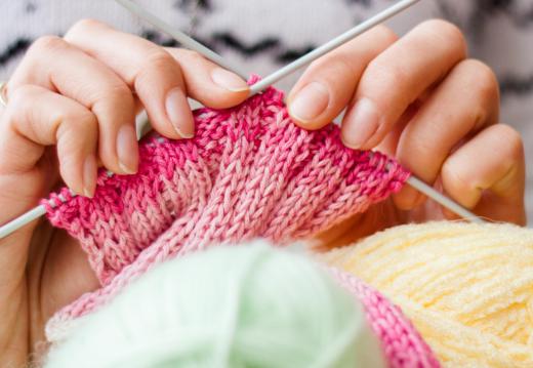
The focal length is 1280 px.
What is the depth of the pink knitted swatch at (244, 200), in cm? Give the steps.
Edge pixels: (50, 319), (408, 174)
Physical size ≈ 11.7 cm
Size in the image = √((408 - 50)² + (319 - 174)²) = 386 px
Distance from the camera = focal length · physical size / size in the image = 1280 · 11.7 / 386 = 38.8 cm
